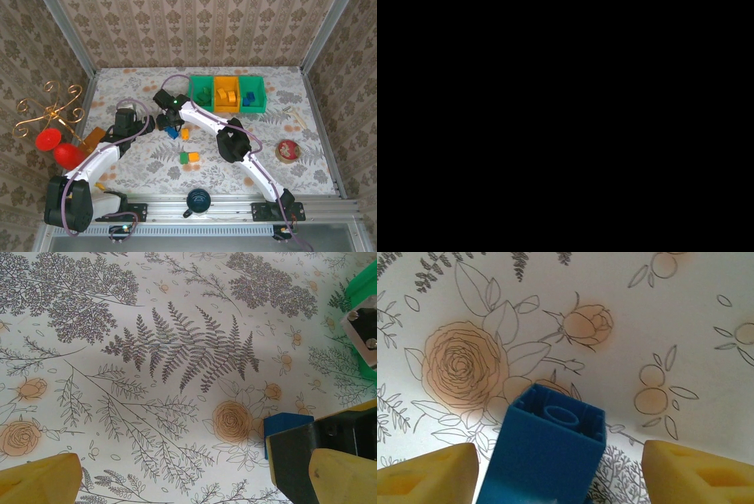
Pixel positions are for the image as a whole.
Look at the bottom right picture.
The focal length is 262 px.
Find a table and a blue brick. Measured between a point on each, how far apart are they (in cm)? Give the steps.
Table: at (702, 348), depth ~ 9.7 cm
Blue brick: at (545, 451), depth ~ 7.8 cm
Gap in the image plane ~ 6.6 cm
Depth gap = 9.7 - 7.8 = 1.9 cm
Distance = sqrt(gap in the image plane**2 + depth gap**2) = sqrt(6.6**2 + 1.9**2) = 6.9 cm
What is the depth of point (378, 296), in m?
0.117
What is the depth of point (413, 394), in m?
0.120
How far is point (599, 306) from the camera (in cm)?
10.2
